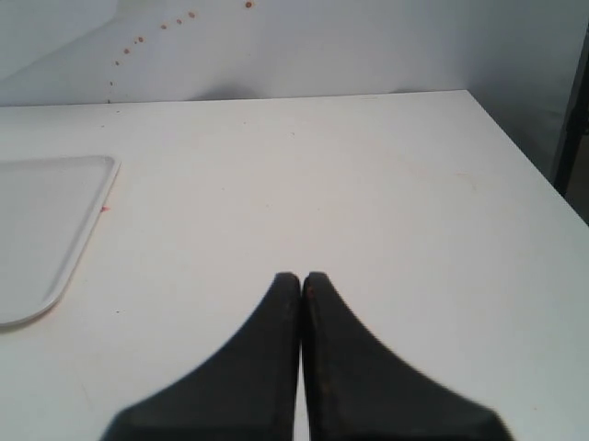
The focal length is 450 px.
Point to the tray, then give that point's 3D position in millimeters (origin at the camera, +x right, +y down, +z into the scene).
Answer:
(56, 230), at (-241, 28, 465)

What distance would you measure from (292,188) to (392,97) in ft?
1.054

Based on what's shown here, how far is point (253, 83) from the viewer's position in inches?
29.97

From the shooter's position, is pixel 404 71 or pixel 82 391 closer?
pixel 82 391

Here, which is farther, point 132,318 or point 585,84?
point 585,84

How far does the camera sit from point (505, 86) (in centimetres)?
74.8

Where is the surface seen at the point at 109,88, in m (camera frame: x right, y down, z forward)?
(-0.304, -0.189, 0.756)

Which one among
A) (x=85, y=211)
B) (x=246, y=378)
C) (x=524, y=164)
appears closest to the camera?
(x=246, y=378)

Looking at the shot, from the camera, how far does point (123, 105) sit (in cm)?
75.3

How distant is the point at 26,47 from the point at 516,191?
28.54 inches

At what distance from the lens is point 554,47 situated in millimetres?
707

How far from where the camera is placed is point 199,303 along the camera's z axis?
38.0 centimetres

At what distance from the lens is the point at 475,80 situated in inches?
29.45

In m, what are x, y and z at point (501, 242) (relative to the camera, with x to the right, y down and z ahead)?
(0.199, 0.038, 0.438)

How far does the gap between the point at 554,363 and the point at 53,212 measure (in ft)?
1.588

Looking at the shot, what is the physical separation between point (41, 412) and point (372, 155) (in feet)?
1.440

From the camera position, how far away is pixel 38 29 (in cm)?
68.8

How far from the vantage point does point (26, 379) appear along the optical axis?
0.324 m
